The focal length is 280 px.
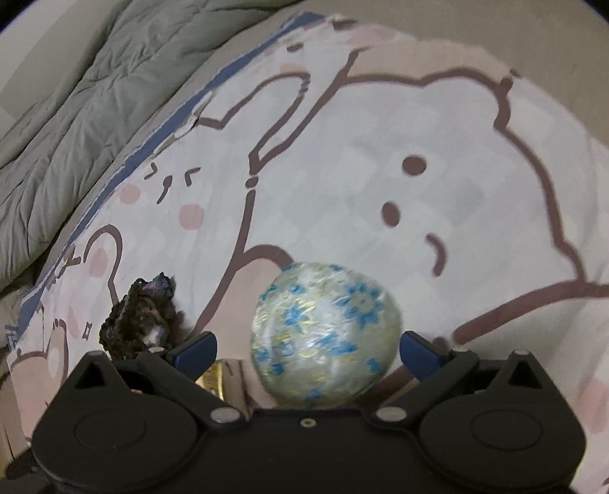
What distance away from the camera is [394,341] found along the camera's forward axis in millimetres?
155

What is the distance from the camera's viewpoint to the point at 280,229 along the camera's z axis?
0.729 feet

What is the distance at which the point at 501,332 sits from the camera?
14.1 centimetres

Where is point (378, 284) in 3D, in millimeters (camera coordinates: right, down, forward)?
(44, 13, 180)

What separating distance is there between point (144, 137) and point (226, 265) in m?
0.347

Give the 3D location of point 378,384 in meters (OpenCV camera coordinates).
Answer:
(0.041, 0.073, 0.158)

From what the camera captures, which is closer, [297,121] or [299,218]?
[299,218]

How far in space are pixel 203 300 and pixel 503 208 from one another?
247 mm

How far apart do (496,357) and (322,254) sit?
0.136m

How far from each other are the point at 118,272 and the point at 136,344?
0.132 meters

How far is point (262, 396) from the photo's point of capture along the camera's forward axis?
18.3cm

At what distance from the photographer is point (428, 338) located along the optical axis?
6.19 inches

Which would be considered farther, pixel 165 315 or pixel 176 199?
pixel 176 199

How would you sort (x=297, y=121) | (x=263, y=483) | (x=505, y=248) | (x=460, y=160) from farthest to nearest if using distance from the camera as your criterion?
(x=297, y=121)
(x=460, y=160)
(x=505, y=248)
(x=263, y=483)

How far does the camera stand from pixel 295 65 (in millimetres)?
283

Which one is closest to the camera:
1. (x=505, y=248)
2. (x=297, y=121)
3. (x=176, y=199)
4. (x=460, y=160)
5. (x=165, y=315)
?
(x=505, y=248)

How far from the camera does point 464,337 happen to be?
14.9 centimetres

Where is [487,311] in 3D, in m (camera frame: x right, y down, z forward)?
(0.108, 0.029, 0.148)

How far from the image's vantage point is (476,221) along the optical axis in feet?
0.546

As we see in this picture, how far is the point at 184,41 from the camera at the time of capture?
1.252 feet

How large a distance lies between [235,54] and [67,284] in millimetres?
473

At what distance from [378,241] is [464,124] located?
0.128m

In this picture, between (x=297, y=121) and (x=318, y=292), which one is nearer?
(x=318, y=292)
